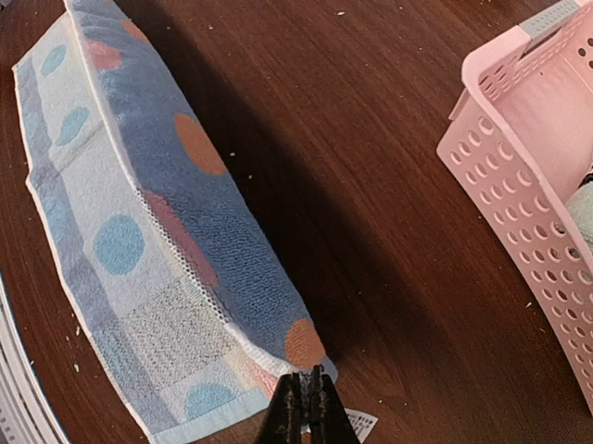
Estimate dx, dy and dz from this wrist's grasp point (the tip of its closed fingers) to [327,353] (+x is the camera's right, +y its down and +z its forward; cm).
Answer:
(1.5, 2.7, 8.7)

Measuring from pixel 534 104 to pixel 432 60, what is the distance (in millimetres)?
91

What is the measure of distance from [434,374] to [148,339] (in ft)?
0.63

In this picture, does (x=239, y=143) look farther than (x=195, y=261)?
Yes

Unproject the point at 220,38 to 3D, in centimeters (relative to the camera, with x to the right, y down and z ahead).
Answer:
(-6.7, -15.3, 22.9)

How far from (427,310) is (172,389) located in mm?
178

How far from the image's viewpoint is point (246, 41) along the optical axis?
0.23 metres

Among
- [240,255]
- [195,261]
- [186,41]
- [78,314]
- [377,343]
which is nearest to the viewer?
[195,261]

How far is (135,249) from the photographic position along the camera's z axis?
0.20 metres

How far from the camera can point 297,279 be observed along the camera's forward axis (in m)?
0.19

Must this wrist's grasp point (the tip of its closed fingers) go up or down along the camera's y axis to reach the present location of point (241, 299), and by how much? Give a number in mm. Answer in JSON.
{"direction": "up", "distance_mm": 21}

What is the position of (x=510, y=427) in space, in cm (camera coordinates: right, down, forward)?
(15.0, 14.9, 15.5)

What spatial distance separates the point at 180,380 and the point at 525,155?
0.24 meters

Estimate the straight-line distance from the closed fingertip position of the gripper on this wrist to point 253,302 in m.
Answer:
0.05

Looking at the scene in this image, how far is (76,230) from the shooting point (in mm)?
212

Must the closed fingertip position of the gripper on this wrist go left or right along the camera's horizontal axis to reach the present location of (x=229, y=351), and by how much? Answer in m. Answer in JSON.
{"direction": "left", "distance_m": 0.047}

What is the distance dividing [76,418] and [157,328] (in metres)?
0.14

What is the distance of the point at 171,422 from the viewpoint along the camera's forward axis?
0.18 metres

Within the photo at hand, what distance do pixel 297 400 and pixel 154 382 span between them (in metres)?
0.16

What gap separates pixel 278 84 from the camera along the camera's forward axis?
0.21 m

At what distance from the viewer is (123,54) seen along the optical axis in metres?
0.17

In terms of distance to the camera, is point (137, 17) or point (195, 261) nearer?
point (195, 261)

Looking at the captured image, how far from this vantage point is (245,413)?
17.7cm

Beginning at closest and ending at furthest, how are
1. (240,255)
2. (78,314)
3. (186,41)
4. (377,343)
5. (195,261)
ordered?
(195,261), (240,255), (377,343), (78,314), (186,41)

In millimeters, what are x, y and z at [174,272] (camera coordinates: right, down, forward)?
(-85, 35, 198)

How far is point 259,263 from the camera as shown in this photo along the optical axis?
15.4 centimetres

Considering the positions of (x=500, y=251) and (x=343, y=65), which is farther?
(x=343, y=65)
